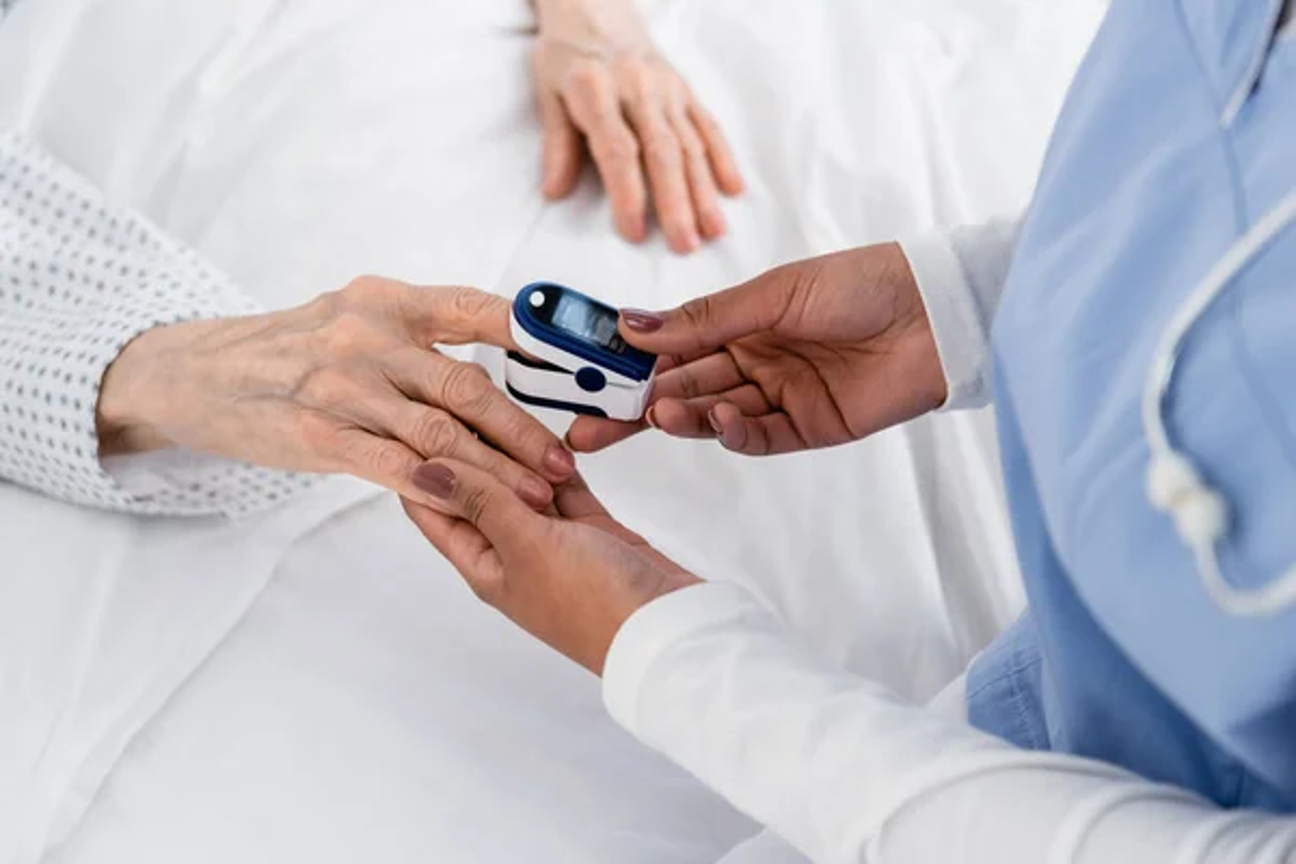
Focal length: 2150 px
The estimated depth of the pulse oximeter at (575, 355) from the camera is 782 millimeters.
